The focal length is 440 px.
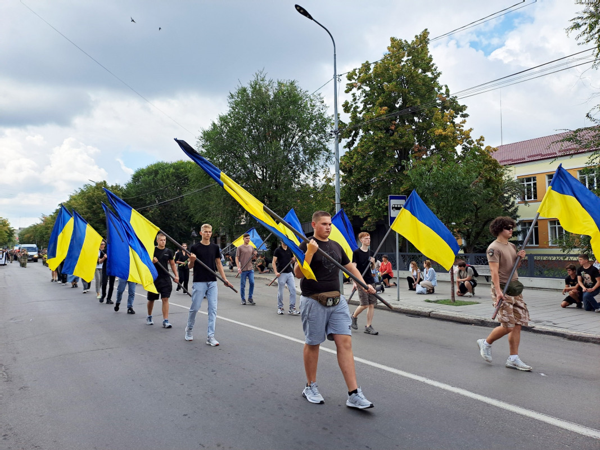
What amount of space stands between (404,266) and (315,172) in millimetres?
12883

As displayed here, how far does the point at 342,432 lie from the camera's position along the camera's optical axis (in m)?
3.62

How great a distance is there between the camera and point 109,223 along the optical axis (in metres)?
8.80

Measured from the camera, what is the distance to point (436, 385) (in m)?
4.82

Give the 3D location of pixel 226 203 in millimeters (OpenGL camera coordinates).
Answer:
(-5074, 1452, -30422)

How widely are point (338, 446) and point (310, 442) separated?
0.73 feet

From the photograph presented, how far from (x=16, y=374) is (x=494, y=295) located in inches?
239

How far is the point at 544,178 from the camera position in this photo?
32.6 meters

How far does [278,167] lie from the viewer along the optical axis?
3039 centimetres

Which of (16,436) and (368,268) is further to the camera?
(368,268)

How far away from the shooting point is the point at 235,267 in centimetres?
3362

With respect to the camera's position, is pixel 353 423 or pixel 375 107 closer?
pixel 353 423

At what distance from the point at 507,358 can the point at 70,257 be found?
11.1 metres

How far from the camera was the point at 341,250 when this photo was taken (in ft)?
15.0

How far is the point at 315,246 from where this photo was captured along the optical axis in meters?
4.05

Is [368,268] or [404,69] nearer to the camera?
[368,268]

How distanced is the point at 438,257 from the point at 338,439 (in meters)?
5.60

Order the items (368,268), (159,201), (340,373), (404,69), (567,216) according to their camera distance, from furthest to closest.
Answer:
(159,201) > (404,69) > (368,268) > (567,216) > (340,373)

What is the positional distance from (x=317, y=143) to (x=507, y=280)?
27123 mm

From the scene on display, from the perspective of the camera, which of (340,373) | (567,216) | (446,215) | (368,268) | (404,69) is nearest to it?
(340,373)

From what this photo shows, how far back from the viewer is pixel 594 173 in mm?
12773

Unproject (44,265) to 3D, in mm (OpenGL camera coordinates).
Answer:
(-25613, -4025, -44219)

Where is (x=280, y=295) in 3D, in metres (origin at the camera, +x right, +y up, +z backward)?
(-0.47, -1.69, -10.66)
